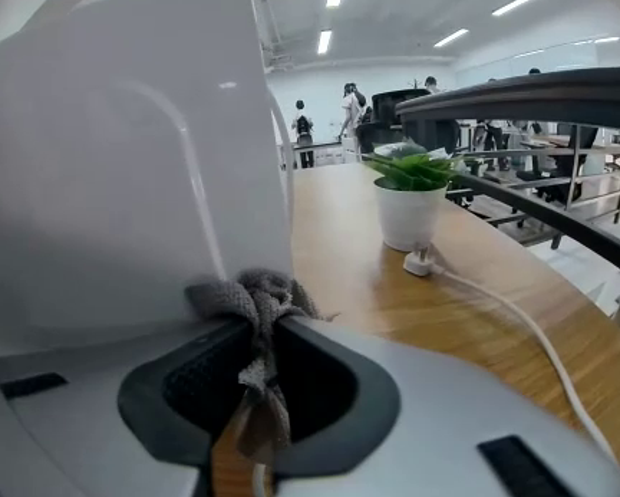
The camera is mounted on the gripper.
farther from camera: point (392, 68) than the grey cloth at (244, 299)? yes
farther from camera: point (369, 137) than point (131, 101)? yes
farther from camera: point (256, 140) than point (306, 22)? no
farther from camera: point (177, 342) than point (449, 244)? no
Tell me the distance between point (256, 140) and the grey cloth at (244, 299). 7.4 cm
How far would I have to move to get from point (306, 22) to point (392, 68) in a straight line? 235.9 cm
